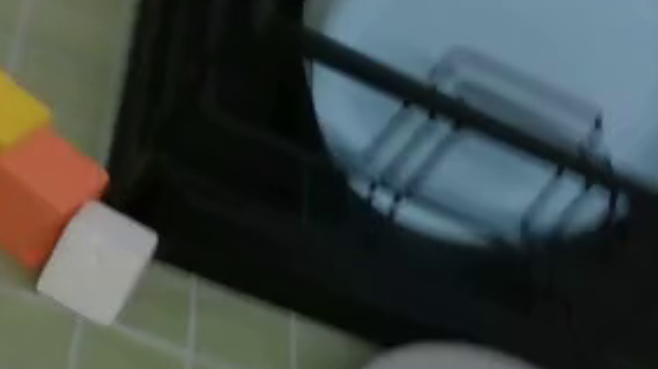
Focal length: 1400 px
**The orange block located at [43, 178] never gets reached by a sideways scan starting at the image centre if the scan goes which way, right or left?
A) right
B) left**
A) right

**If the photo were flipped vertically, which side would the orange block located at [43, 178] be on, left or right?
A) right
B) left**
B) left

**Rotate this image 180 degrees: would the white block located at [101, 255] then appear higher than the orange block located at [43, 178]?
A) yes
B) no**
A) yes

